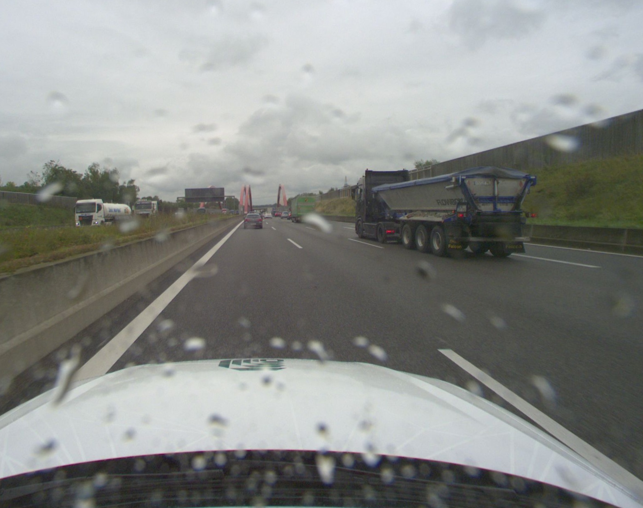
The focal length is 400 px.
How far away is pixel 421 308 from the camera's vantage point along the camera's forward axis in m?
6.78

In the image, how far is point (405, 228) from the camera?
1781 cm

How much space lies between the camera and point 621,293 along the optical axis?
28.3ft

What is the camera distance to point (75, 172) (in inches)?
2711

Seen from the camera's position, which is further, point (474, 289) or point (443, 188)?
point (443, 188)

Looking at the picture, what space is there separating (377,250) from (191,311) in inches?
454

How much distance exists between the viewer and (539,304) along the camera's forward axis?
7.37m

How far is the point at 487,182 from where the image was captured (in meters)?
12.5

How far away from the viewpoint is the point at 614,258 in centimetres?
1500

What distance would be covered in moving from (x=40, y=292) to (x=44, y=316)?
0.89ft

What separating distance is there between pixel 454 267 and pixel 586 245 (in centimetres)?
1044

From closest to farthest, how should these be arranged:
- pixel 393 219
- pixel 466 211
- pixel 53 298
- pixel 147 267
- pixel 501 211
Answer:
pixel 53 298 → pixel 147 267 → pixel 501 211 → pixel 466 211 → pixel 393 219

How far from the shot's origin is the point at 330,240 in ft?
72.2

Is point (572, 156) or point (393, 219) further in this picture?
point (572, 156)

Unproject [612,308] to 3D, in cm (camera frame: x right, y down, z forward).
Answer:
(437, 76, 731)

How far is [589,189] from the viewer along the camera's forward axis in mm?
25391

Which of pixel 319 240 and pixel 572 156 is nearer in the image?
pixel 319 240

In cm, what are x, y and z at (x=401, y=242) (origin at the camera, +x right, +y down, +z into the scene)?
(335, -56, 1895)

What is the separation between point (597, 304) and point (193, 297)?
6.71m

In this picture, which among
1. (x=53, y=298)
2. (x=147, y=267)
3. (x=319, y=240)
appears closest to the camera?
(x=53, y=298)

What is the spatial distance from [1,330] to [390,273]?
8351 mm

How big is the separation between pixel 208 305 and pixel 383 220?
17579mm

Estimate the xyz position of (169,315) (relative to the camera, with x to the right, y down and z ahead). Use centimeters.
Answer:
(-229, 91, 574)
